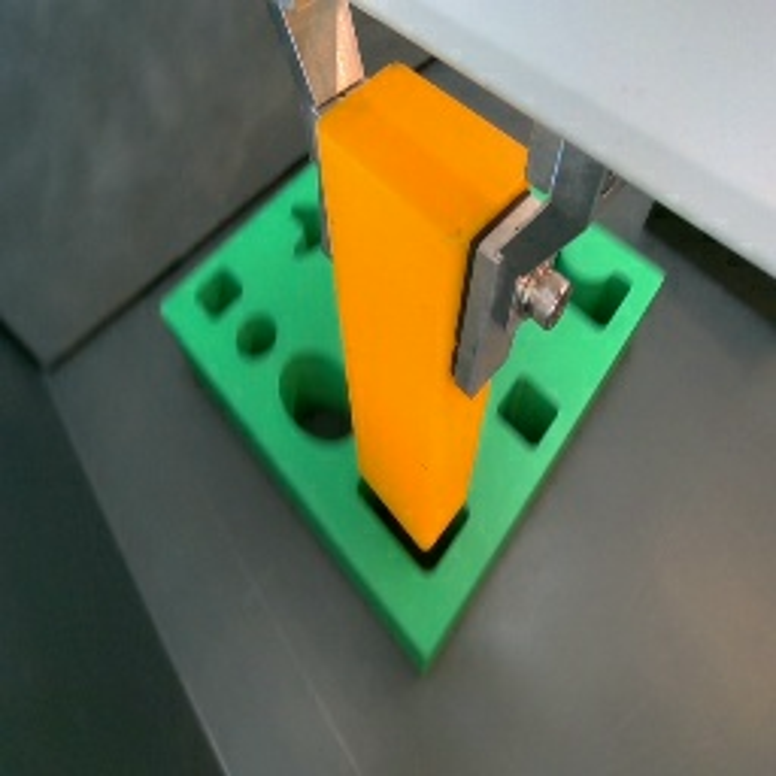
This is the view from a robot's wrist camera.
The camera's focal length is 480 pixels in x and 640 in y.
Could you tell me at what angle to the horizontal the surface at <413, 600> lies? 1°.
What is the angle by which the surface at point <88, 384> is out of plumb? 90°.
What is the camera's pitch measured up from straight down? 32°.
